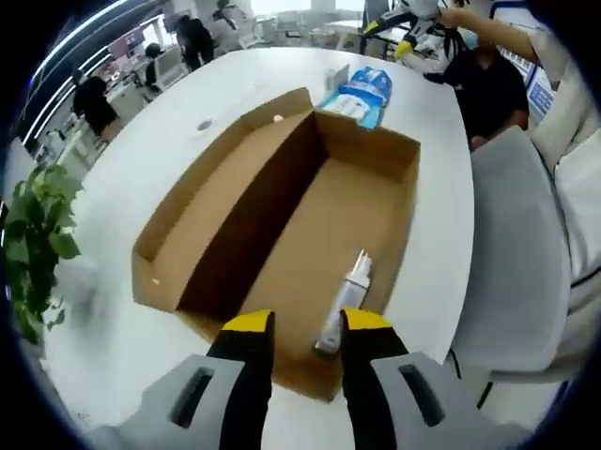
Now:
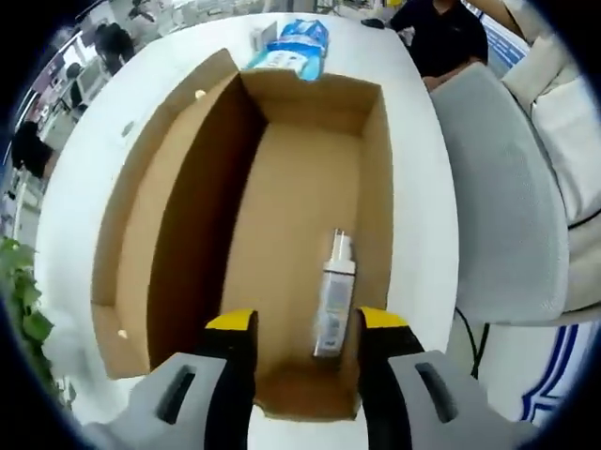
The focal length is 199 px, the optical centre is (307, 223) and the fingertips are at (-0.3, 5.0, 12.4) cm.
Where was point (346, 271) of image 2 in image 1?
[361, 284]
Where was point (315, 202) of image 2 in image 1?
[351, 227]
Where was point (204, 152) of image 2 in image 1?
[275, 168]
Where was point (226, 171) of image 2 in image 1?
[288, 186]
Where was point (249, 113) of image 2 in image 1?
[314, 144]
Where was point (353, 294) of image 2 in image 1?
[362, 304]
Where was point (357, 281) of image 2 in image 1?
[368, 295]
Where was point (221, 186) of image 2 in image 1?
[281, 196]
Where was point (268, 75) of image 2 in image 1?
[336, 119]
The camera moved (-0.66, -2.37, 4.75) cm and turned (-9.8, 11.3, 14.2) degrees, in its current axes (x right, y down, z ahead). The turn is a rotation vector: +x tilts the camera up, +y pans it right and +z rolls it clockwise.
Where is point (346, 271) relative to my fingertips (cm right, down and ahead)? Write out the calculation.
Match in image 1: (361, 284)
Lens distortion: small
Without the rotation = (361, 284) rotated by (9.8, -11.3, -14.2) degrees = (328, 238)
Parallax in y = 238 − 271 = -33 px
Pixels from centre = 238 − 223 = 15 px
Depth = (focal length × move down − pixels from centre × move ahead) / parallax = (199 × (-2.37) − 15 × 4.75) / (-33) = (-471.63 − 71.25) / (-33) = -542.88 / (-33) = 16.5 cm
Right of the camera = (x − centre x) × depth / focal length = (346 − 307) × 16.5 / 199 = 3.2 cm
Down from the camera = (y − centre y) × depth / focal length = (271 − 223) × 16.5 / 199 = 4.0 cm
From the fingertips = (right, down, depth) − fingertips = (3.2, 4.0, 16.5) − (-0.3, 5.0, 12.4) = (3.5, -1.0, 4.1) cm
Would the fingertips close on that exact spot? no
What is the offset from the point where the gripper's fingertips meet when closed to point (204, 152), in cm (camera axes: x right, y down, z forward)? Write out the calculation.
Match in image 1: (275, 168)
Lens distortion: too large to triangulate
Estimated depth ≈ 14.6 cm
Right of the camera ≈ -8.9 cm
Down from the camera ≈ -6.1 cm
From the fingertips = (right, down, depth) − fingertips = (-8.9, -6.1, 14.6) − (-0.3, 5.0, 12.4) = (-8.6, -11.1, 2.2) cm
Would the fingertips close on that exact spot? no
